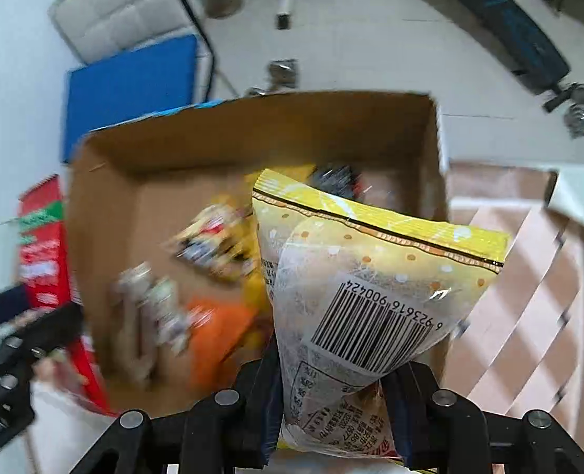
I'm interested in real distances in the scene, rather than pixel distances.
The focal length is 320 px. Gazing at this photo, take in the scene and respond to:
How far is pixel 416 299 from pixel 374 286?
0.011m

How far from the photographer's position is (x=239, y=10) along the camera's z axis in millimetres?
1471

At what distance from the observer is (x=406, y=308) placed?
71 mm

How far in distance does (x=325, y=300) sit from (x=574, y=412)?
1.164ft

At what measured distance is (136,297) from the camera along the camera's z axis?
0.990 feet

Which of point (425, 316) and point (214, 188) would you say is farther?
point (214, 188)

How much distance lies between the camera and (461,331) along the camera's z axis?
261mm

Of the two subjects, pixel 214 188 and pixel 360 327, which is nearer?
pixel 360 327

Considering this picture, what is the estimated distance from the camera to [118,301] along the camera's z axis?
31.5 centimetres

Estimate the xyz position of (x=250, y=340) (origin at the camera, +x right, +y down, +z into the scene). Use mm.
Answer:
(-38, 90, 272)

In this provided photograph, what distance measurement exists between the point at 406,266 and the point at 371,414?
58 mm

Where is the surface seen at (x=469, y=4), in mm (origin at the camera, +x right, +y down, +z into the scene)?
(713, -1027, 965)

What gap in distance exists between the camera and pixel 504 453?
5.2 centimetres

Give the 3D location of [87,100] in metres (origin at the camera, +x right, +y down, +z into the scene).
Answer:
(-0.596, -0.390, 0.728)

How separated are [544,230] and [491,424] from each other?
0.292 m

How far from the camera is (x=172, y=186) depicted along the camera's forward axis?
0.358 meters

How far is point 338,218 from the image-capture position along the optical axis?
3.36 inches

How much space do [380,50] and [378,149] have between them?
1.201 m

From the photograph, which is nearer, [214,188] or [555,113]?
[214,188]

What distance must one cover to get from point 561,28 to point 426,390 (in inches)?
81.54

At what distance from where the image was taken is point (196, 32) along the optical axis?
74.1cm

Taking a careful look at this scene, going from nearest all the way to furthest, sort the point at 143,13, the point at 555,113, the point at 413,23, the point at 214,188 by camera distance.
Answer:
1. the point at 214,188
2. the point at 143,13
3. the point at 555,113
4. the point at 413,23

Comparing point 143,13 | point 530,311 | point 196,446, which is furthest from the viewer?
point 143,13
